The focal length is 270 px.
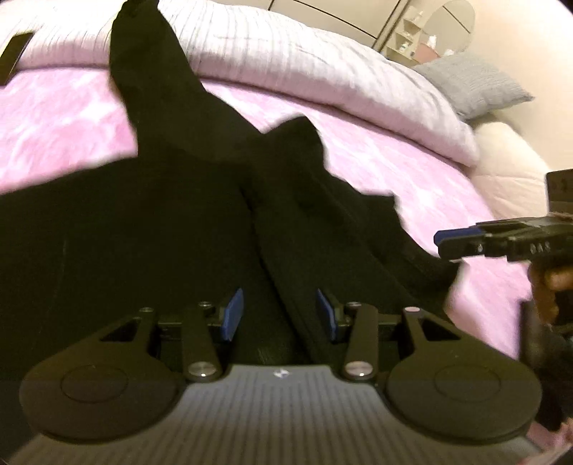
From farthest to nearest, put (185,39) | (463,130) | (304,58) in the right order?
(463,130) > (304,58) > (185,39)

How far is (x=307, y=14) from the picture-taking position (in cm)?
129.4

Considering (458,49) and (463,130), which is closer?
(463,130)

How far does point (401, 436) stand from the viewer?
0.039 m

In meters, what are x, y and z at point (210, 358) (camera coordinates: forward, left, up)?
(0.068, 0.019, -0.036)

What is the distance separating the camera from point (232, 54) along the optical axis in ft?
1.394

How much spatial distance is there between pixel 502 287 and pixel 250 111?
24.50 inches

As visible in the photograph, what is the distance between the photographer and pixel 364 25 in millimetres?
1364

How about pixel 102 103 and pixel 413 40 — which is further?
pixel 413 40

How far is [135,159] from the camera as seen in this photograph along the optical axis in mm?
233

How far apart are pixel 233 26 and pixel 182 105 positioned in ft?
0.859

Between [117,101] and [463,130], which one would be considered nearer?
[117,101]

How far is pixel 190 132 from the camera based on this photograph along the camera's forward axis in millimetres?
284

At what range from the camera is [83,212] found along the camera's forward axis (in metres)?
0.172

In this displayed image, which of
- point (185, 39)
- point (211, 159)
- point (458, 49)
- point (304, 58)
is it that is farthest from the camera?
point (458, 49)

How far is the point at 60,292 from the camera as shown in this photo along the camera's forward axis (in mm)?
134

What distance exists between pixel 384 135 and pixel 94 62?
0.678 meters

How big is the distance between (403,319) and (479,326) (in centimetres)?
37.9

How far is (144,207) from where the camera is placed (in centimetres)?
19.7

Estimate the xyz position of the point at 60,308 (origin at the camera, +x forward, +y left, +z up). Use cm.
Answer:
(12.8, 14.3, -5.2)

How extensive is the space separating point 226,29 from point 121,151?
34.3 centimetres

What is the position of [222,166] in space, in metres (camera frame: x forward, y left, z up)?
(0.270, 0.059, 0.065)
